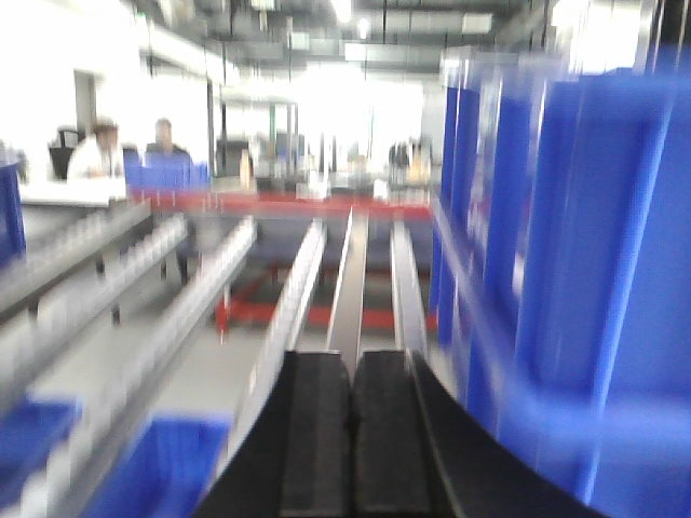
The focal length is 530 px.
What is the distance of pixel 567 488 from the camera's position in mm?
279

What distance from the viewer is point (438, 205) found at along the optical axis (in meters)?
0.67

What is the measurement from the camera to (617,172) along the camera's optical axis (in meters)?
0.23

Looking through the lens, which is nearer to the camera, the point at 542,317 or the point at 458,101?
the point at 542,317

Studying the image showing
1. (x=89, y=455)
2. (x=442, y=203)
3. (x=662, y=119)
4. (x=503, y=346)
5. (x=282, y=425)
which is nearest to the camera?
(x=282, y=425)

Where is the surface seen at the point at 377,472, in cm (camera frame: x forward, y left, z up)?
(8.0, -0.5, -3.5)

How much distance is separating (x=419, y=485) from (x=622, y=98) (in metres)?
0.20

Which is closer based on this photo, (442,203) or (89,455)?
(89,455)

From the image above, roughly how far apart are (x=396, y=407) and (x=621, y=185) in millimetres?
177

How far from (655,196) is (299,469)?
204 millimetres

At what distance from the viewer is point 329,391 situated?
9.8cm

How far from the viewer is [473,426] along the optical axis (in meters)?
0.09

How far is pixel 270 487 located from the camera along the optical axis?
0.07m

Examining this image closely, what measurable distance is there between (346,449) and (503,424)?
0.717ft

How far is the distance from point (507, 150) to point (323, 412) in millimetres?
313

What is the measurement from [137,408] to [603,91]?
0.54 meters

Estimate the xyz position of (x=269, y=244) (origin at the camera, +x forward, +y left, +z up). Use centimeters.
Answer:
(125.2, 17.7, -0.7)

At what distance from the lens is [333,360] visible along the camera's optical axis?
0.351 feet

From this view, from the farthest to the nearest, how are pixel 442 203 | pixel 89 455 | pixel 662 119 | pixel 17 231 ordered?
pixel 17 231
pixel 442 203
pixel 89 455
pixel 662 119

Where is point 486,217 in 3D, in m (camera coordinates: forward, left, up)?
(0.402, -0.107, 0.018)

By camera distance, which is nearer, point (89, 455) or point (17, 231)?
point (89, 455)

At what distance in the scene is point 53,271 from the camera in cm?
84.9

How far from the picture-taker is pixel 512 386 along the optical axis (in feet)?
0.92
